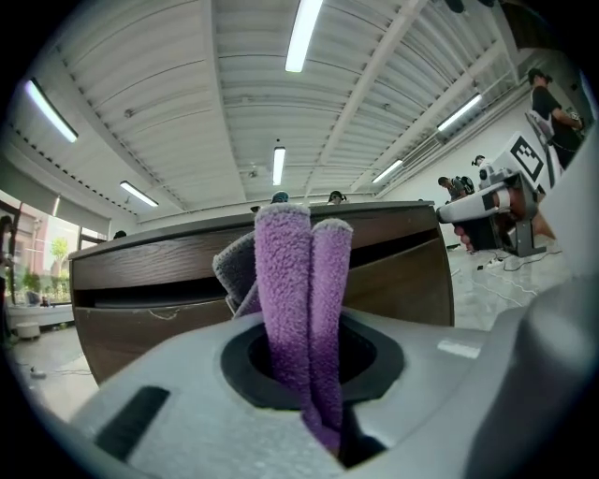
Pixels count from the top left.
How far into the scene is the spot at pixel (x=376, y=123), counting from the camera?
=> Estimated at 215.0 cm.
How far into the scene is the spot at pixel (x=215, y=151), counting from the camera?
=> Estimated at 210.9 cm.
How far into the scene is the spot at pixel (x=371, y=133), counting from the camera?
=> Estimated at 240.2 cm.
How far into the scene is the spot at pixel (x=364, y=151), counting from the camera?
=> Estimated at 296.4 cm.
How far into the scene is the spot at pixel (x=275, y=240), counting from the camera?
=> Estimated at 7.7 cm.
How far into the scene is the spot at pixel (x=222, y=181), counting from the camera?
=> Estimated at 299.1 cm.
